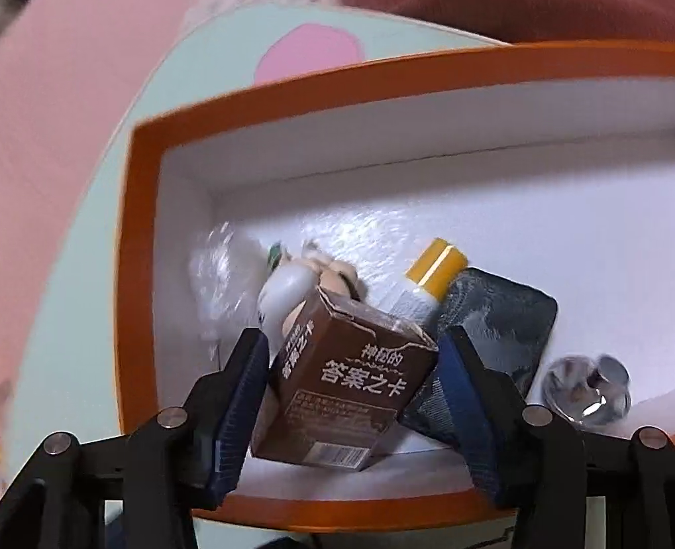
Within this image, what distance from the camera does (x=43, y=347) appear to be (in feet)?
0.641

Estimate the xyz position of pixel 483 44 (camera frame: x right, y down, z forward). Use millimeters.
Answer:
(75, -118, 177)

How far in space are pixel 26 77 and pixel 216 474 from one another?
0.770m

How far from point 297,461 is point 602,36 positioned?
0.793 feet

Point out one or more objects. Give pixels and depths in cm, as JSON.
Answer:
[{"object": "small white figurine", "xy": [286, 290], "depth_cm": 13.2}, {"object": "yellow cap", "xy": [428, 277], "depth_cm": 14.2}, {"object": "dark grey textured pouch", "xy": [498, 323], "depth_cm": 13.3}]

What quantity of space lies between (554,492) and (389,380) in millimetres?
65

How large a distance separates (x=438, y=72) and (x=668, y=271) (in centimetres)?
13.4

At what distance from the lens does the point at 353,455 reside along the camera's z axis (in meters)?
0.129

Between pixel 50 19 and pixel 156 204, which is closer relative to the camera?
pixel 156 204

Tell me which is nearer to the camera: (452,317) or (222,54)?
(452,317)

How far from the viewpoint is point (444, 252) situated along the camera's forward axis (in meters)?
0.144

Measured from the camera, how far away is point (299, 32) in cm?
20.1

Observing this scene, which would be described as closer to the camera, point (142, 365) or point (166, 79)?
point (142, 365)

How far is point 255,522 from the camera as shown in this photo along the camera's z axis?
4.33 inches

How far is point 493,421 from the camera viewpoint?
0.253 feet

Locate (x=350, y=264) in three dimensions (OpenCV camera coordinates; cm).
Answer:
(0.5, -0.4, 16.4)

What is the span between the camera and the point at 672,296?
13.5 centimetres

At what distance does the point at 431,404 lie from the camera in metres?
0.127
